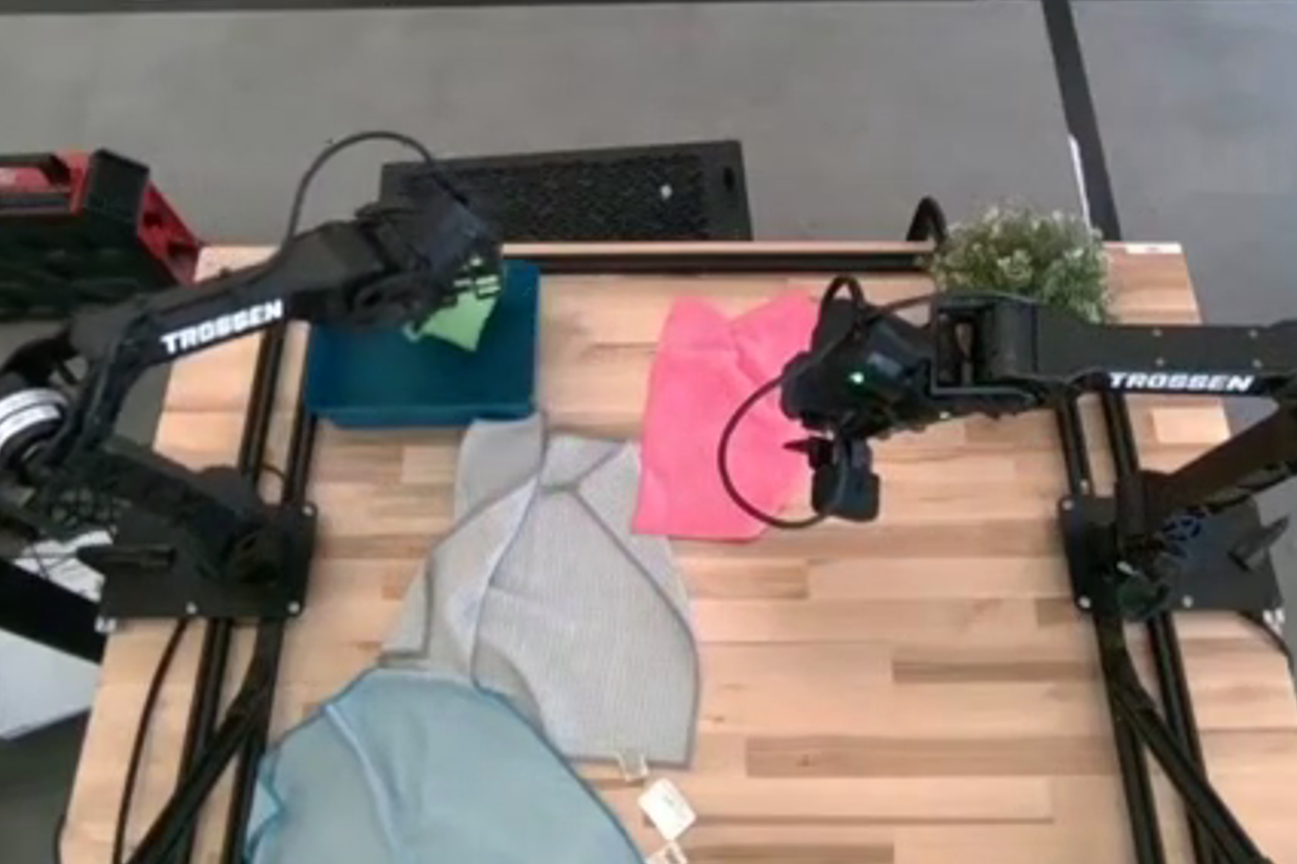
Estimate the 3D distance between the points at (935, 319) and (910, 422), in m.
0.092
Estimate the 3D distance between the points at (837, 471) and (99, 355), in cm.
55.0
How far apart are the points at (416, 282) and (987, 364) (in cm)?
45.6
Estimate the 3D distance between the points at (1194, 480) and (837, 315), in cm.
37.6
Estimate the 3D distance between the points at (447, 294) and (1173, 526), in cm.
71.5
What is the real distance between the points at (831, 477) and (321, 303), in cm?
42.9
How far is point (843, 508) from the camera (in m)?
0.796
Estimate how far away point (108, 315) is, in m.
0.676
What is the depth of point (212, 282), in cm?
72.4
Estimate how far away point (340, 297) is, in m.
0.768
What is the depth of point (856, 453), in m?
0.817
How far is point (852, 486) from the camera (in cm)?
80.0
